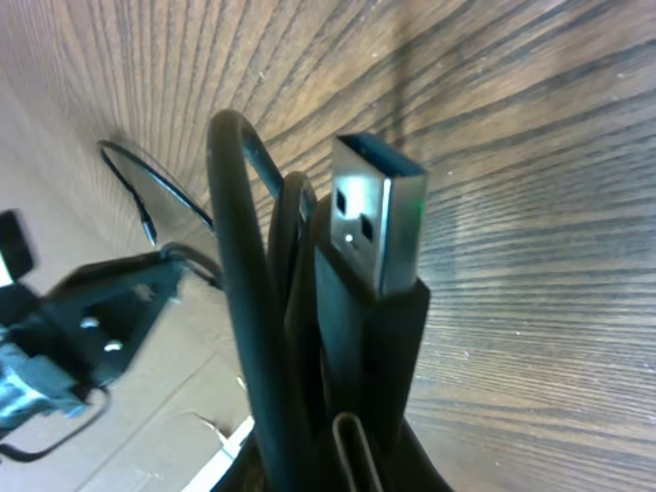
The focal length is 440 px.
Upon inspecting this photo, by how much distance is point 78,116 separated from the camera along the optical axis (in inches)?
14.15

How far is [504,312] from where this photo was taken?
0.159m

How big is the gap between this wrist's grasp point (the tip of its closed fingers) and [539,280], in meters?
0.077

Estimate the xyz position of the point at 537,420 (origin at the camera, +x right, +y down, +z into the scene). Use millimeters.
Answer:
(96, 80, 197)

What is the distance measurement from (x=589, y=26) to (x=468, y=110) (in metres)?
0.034

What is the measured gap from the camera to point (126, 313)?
0.293m

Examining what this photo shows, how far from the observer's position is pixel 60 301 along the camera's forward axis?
0.273 m

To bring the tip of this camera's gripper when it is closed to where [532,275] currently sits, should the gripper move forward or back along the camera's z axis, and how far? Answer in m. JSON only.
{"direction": "forward", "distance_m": 0.041}

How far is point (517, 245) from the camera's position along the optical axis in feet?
0.430

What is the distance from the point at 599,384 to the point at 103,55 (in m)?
0.278

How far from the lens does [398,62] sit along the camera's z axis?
11.5 centimetres

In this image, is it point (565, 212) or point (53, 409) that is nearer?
point (565, 212)

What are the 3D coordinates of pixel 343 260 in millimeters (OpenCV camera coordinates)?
(3, 3, 89)

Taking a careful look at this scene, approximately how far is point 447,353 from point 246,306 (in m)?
0.170

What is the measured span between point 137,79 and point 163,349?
2.552 feet

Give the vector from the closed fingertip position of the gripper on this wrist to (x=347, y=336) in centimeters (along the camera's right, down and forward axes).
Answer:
(-0.1, -1.8, -1.3)

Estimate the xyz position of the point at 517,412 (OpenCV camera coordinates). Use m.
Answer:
(0.090, 0.079, 0.205)

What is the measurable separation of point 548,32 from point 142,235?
1.683 ft

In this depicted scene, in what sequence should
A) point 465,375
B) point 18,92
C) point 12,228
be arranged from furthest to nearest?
point 18,92
point 12,228
point 465,375

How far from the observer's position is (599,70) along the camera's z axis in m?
0.084

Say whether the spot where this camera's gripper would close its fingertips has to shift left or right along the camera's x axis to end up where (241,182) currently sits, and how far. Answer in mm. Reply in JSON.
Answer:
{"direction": "left", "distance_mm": 18}

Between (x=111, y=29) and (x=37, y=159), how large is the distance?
0.587 meters

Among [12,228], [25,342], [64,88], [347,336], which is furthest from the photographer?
[64,88]

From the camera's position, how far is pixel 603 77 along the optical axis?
0.277 feet

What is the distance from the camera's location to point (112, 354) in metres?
0.290

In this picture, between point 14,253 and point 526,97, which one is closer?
point 526,97

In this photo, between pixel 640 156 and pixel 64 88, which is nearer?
pixel 640 156
